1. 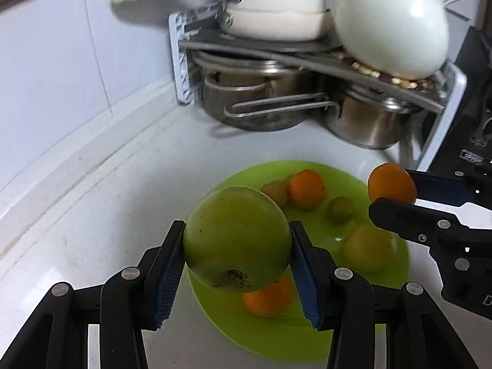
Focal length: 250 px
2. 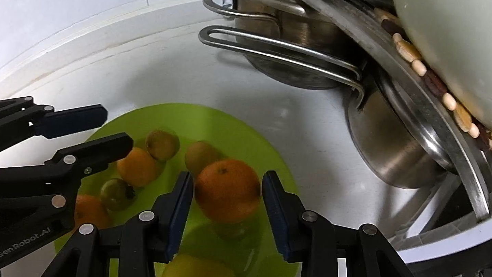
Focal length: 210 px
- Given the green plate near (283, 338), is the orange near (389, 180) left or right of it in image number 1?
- Right
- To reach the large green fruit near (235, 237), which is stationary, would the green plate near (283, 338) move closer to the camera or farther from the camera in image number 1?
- Closer
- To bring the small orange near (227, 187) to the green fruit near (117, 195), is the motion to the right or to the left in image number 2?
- Left
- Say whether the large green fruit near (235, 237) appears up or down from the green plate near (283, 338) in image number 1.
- Up
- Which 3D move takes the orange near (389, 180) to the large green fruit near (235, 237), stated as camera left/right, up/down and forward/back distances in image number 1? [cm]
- Left: 9 centimeters, down: 2 centimeters, back: 3 centimeters
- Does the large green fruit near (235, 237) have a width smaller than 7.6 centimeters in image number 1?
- Yes
